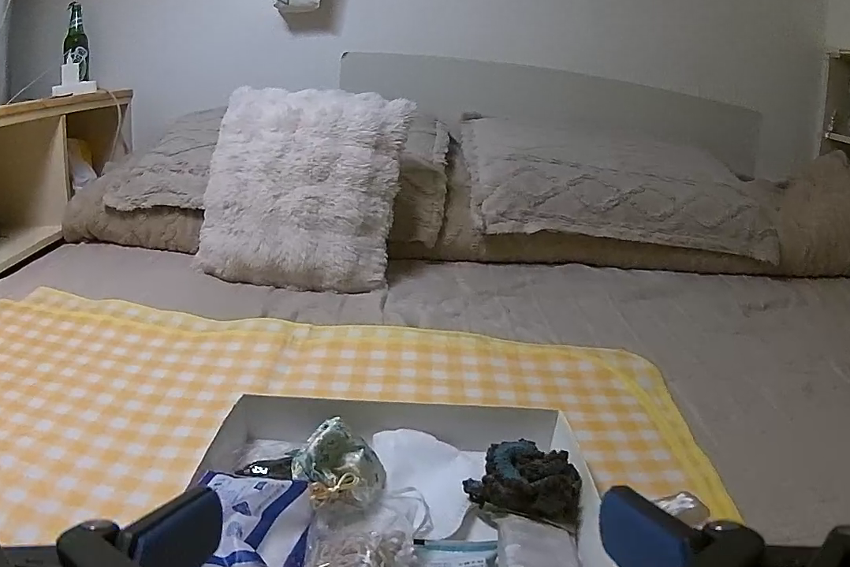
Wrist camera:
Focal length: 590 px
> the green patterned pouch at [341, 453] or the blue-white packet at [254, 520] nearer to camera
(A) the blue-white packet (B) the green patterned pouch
A
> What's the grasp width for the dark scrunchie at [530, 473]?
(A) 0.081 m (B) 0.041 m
A
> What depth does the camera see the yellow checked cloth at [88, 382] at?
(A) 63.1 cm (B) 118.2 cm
A
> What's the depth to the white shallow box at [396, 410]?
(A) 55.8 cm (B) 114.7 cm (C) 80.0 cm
A
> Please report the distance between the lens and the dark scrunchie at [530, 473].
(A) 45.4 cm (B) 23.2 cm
A
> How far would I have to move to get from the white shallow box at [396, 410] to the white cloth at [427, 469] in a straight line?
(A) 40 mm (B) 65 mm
B
